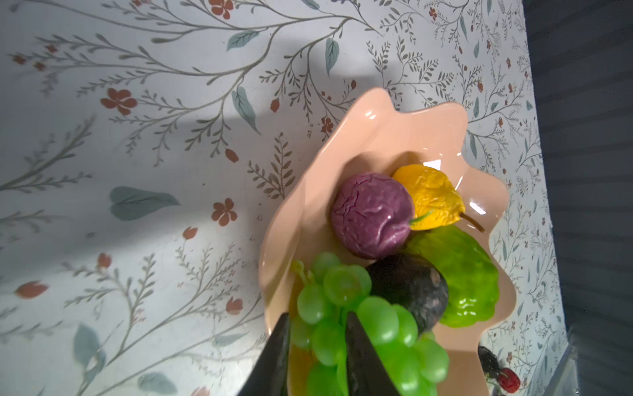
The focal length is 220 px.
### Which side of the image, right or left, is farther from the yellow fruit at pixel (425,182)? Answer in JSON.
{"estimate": "left"}

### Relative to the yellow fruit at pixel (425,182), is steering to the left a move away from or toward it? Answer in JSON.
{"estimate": "away from"}

